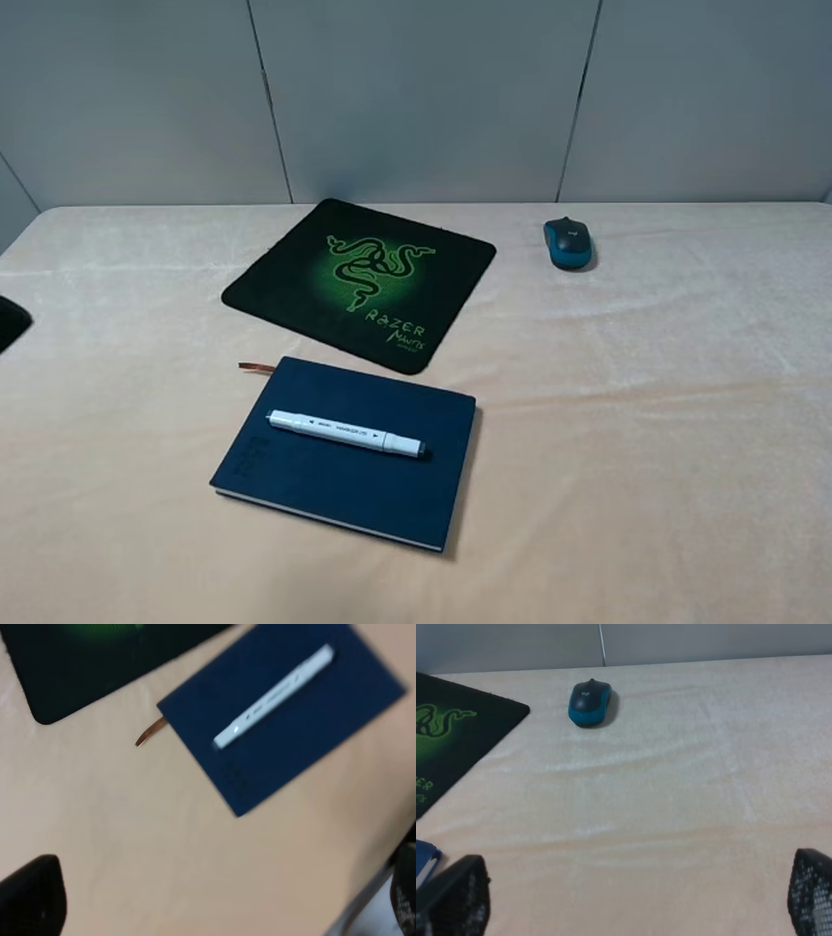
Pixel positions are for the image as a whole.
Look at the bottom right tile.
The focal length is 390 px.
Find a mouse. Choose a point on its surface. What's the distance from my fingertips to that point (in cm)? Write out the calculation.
Where the fingertips would meet: pixel (637, 883), depth ~ 12.0 cm
Mouse: pixel (589, 702), depth ~ 54.7 cm
Ahead = object depth - fingertip depth = 54.7 - 12.0 = 42.7 cm
Right of the fingertips ~ -5.0 cm
Down from the fingertips ~ -14.3 cm
Distance = sqrt(ahead**2 + right**2 + down**2) = sqrt(42.7**2 + (-5.0)**2 + (-14.3)**2) = 45.3 cm
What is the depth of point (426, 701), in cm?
63.8
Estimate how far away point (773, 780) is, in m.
0.468
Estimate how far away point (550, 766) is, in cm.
51.7
